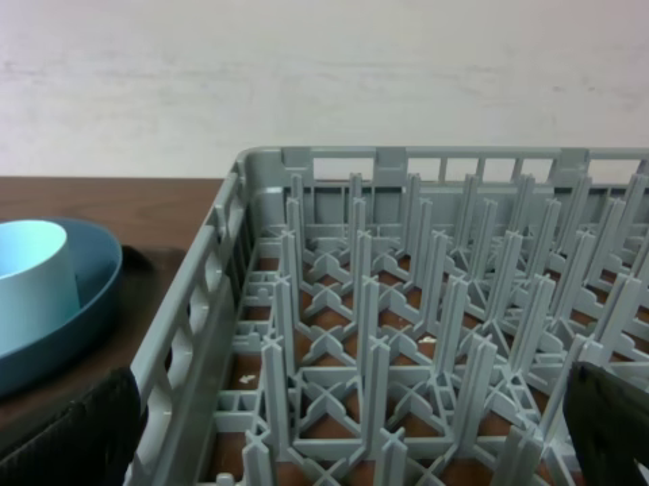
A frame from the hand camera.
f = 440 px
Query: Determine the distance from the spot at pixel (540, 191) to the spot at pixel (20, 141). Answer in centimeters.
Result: approx 67 cm
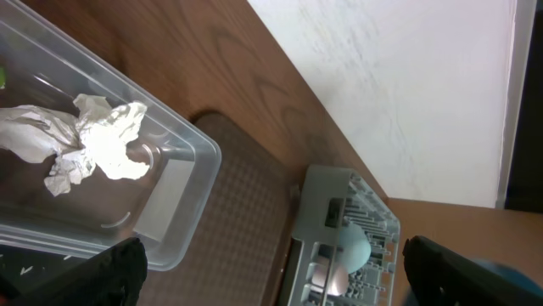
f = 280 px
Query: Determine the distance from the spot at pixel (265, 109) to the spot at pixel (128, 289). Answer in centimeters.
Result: approx 45 cm
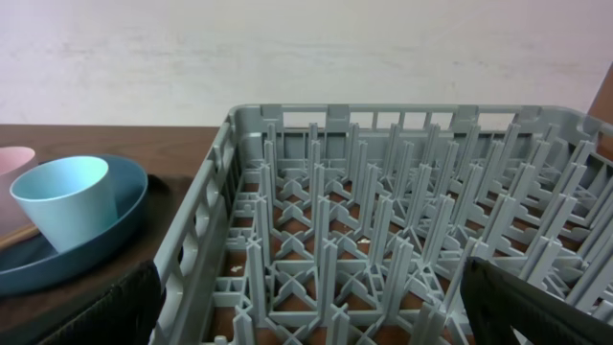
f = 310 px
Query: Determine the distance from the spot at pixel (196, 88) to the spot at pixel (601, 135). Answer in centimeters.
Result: approx 63 cm
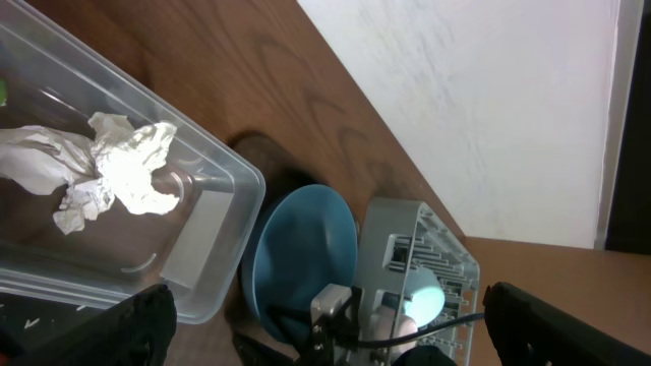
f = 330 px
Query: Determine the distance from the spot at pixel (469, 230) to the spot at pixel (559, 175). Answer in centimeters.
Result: approx 46 cm
